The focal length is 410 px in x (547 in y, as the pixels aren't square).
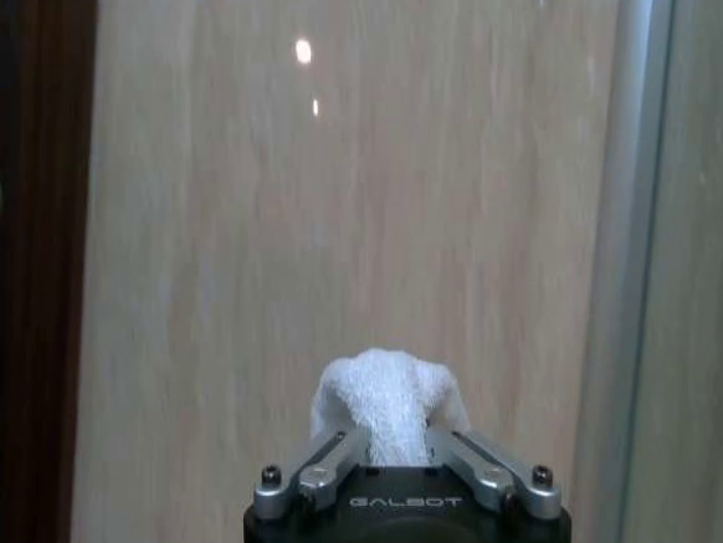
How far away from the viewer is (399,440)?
161 mm

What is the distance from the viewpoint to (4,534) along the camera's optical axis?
1.166 ft

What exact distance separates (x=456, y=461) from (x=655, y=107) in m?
0.39

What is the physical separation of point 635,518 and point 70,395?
1.820ft

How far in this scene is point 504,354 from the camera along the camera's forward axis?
0.41 meters

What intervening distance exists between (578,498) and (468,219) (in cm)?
24.3

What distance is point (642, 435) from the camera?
1.317ft

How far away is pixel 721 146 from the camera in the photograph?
16.41 inches

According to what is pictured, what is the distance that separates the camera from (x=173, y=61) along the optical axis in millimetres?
391

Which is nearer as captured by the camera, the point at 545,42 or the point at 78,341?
the point at 78,341

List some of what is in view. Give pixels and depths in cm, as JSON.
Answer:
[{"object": "towel", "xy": [384, 403], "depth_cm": 17.1}]

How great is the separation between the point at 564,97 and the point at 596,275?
143mm

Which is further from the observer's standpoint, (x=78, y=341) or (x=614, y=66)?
(x=614, y=66)

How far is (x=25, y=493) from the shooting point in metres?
0.36

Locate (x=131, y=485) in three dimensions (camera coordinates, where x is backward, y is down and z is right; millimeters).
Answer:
(-381, 152, -218)

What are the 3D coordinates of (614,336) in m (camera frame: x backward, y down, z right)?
(-0.389, 0.048, 0.250)

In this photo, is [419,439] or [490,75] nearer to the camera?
[419,439]

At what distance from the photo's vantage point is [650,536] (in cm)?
41.7
